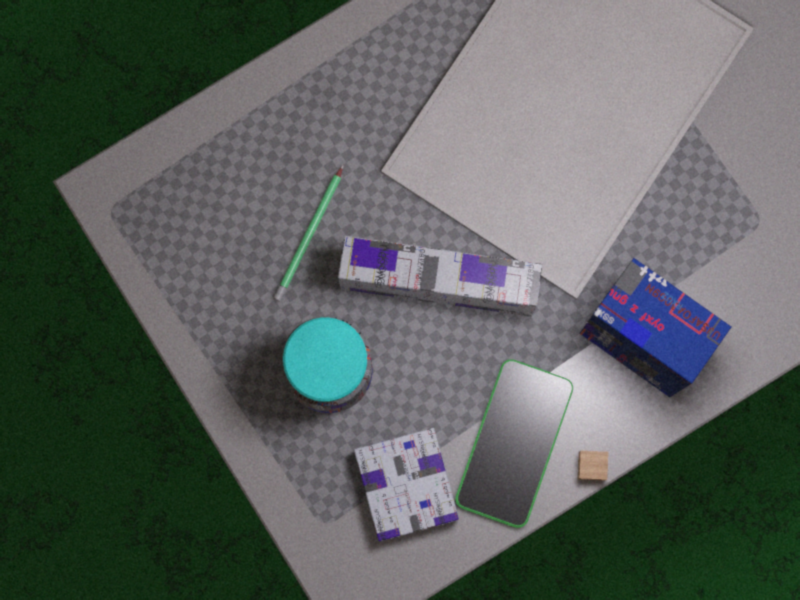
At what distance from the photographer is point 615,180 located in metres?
1.985

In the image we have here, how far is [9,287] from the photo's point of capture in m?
2.776

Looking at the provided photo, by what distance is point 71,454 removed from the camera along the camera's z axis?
2.750 m

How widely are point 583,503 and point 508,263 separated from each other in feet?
2.957

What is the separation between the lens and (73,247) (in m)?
2.782

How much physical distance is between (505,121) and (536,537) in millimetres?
879

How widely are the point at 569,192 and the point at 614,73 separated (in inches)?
4.69

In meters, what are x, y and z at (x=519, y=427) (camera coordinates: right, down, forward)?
(0.108, 0.115, 1.953)

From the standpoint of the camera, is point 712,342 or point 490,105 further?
point 490,105

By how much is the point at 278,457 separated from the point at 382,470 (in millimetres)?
99

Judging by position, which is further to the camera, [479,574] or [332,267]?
[479,574]

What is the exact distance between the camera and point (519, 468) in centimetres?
194.9

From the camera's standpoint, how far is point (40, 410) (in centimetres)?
275.7

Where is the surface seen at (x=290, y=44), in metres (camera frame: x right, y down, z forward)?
(-0.101, -0.237, 2.005)

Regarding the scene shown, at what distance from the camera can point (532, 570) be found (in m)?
2.730

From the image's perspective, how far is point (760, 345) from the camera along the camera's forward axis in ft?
6.463

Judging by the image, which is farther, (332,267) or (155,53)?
(155,53)
